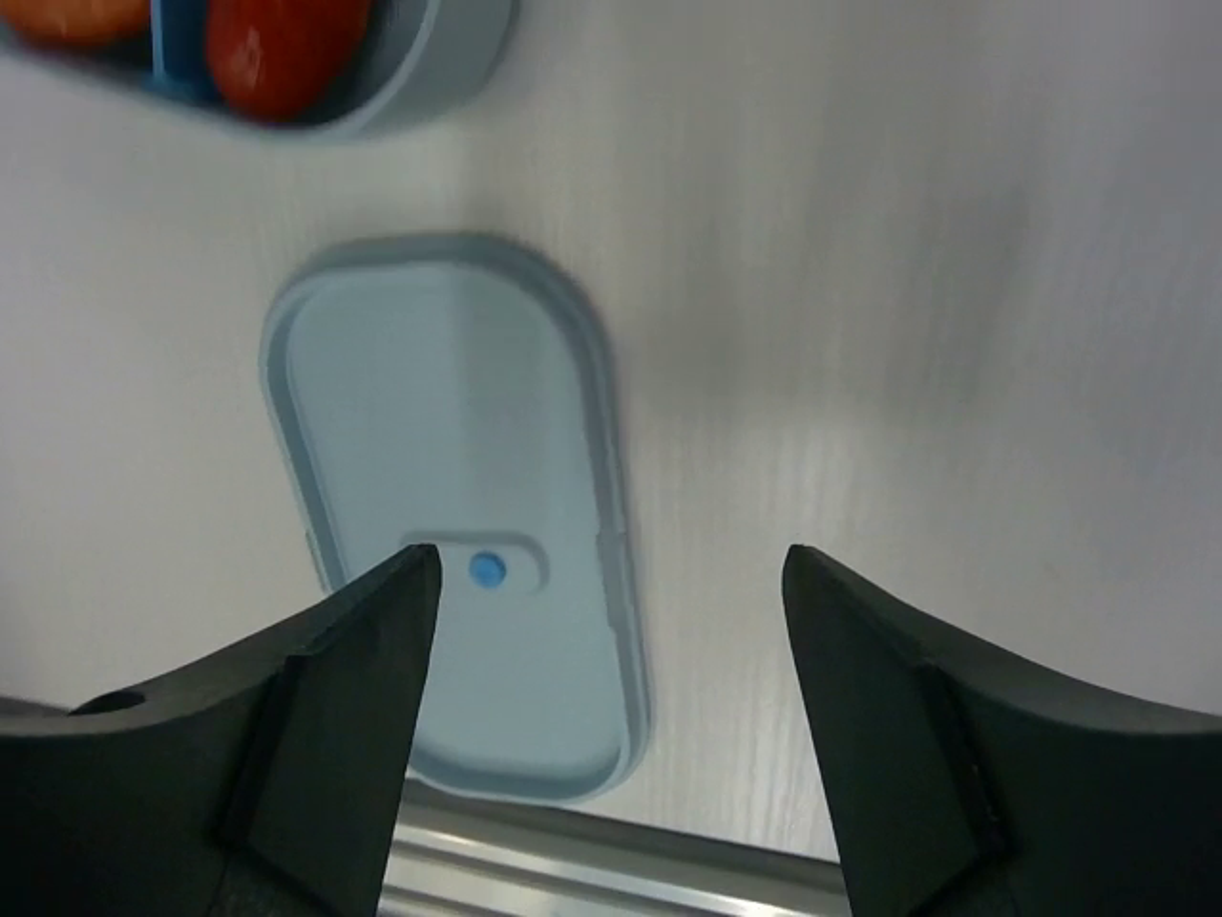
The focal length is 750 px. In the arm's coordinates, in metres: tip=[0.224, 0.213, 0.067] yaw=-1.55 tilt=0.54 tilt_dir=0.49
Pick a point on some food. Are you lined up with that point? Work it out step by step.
Food: pixel (277, 52)
Spot straight below the gripper: (667, 458)
Offset right in the image ≈ -0.072 m
Offset up in the image ≈ 0.096 m
Image right, in the arm's axes = (cos(yaw), sin(yaw)) = (cos(-1.55), sin(-1.55)) = (0.021, -1.000)
Image up, in the arm's axes = (-sin(yaw), cos(yaw)) = (1.000, 0.021)
Move = offset right × image right + offset up × image up = -0.072 × (0.021, -1.000) + 0.096 × (1.000, 0.021) = (0.094, 0.074) m
Goal = tip + move = (0.224, 0.213) + (0.094, 0.074) = (0.318, 0.287) m
Distance to move = √(0.094² + 0.074²) = 0.120 m
Lined up (within 0.02 m)? 0.120 ≥ 0.02, so no
